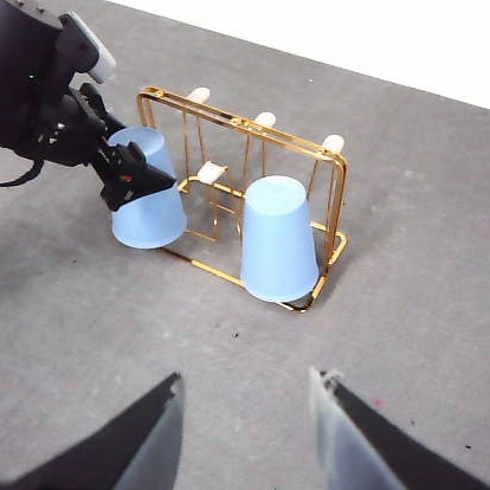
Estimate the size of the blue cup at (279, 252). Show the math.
Physical span ≈ 12.4 cm
Opposite edges: (279, 176), (279, 301)
Apparent span = 301 - 176 = 125 px
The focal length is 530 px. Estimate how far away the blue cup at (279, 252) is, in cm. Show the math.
Depth = focal length * physical span / apparent span = 530 * 12.4 / 125 = 52.6 cm
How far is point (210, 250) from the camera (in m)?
0.632
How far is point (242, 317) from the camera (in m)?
0.577
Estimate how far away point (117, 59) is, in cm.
85.5
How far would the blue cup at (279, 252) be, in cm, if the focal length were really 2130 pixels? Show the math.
Depth = focal length * physical span / apparent span = 2130 * 12.4 / 125 = 211.3 cm
